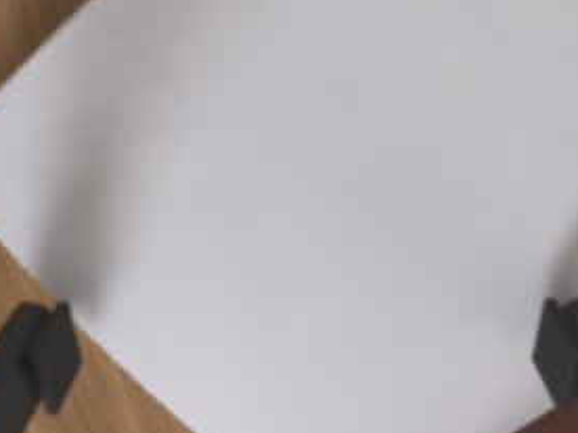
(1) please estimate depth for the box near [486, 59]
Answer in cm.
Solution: 9
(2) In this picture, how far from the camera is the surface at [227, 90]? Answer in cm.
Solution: 10
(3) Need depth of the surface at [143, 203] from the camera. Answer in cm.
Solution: 11
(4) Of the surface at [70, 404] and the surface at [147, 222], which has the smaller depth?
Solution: surface at [147, 222]
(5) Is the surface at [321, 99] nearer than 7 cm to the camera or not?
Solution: No
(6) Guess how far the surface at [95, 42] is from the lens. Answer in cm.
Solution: 10
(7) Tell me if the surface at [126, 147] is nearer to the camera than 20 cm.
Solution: Yes
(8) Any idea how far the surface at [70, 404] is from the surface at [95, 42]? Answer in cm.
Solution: 11
